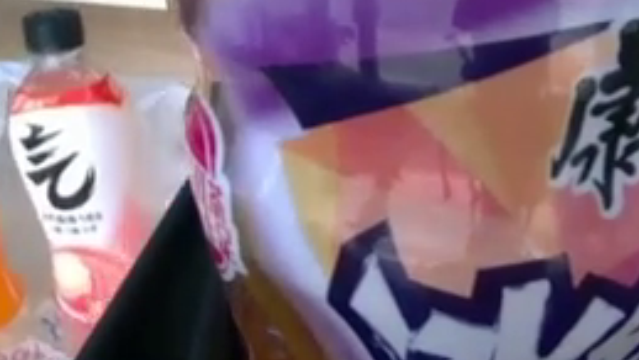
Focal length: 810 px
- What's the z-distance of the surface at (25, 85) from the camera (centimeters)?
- 43 centimeters or so.
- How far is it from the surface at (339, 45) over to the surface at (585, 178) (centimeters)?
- 2 centimeters or so.
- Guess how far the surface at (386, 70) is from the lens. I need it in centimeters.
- About 6 centimeters.
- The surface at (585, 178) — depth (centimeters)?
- It's about 6 centimeters away.
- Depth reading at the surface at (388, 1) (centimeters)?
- Close to 6 centimeters.
